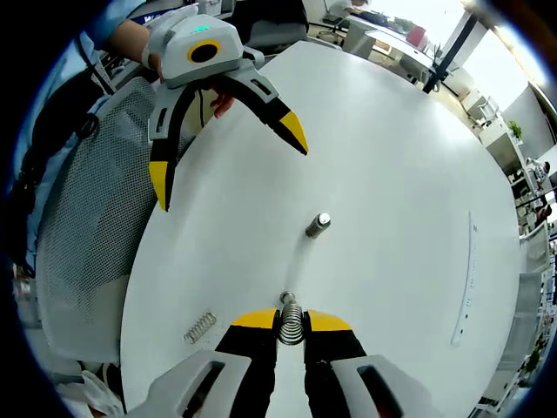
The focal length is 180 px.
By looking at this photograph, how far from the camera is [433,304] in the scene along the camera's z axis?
0.210m

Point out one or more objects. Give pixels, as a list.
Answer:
- white power strip (470, 280)
- mesh office chair (88, 245)

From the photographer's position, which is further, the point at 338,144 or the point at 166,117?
the point at 338,144

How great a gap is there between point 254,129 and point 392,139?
258 millimetres

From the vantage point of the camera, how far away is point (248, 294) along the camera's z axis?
201 millimetres

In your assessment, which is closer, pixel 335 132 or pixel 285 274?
pixel 285 274

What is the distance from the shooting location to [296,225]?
8.98 inches

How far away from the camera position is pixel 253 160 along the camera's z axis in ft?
0.814

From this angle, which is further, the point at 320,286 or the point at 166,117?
the point at 320,286

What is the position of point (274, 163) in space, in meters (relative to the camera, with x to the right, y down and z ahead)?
(-0.017, -0.082, 0.249)

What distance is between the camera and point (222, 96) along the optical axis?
0.606 feet

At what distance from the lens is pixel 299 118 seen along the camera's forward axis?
27.8cm

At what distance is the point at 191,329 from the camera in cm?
17.9

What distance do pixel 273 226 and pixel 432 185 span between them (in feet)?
1.029

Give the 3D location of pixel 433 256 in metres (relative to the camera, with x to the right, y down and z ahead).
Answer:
(0.246, 0.058, 0.232)

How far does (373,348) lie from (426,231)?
0.201 m

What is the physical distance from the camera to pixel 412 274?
0.727 ft

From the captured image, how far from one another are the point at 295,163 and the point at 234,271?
166mm
